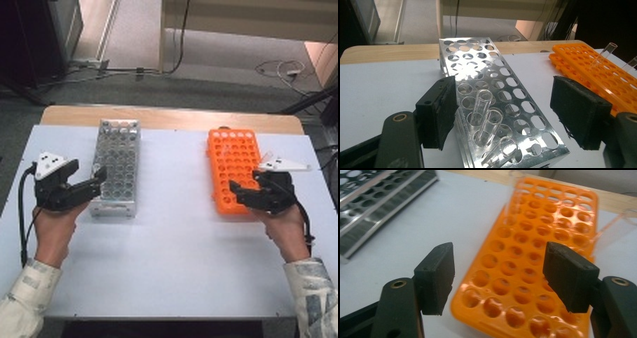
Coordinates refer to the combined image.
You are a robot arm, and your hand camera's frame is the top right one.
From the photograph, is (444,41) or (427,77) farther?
(427,77)

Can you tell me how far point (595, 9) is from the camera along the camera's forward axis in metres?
1.169

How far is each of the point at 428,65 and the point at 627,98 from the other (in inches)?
15.86

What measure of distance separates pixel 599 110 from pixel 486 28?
218.7cm

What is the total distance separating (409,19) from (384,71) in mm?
2015

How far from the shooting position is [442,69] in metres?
0.279

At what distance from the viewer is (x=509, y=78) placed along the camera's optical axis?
0.231 meters

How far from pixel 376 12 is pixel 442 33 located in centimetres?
74.2

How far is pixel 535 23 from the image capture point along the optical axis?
5.802 ft

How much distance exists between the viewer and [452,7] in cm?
133.8

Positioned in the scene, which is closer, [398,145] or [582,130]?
[398,145]

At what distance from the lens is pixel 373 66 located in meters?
0.302

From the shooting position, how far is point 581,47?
42.4 cm

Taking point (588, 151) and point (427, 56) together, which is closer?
point (588, 151)

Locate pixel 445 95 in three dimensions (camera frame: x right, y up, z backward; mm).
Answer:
(-22, -6, -79)

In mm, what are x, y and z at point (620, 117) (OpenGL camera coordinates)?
(54, -14, -62)

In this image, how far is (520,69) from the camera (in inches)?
14.89
